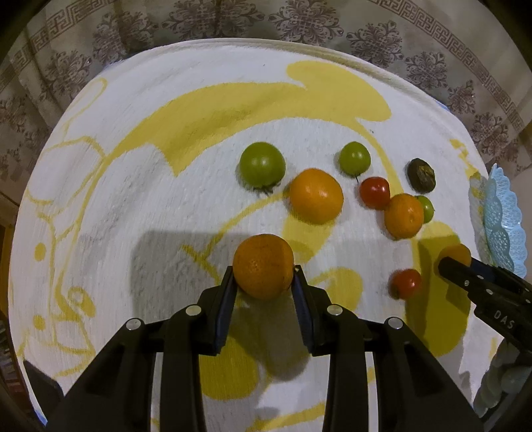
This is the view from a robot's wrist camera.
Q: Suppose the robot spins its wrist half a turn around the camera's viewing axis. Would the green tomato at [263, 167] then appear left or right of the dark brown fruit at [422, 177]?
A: right
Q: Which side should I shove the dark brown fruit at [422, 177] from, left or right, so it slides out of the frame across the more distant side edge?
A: right
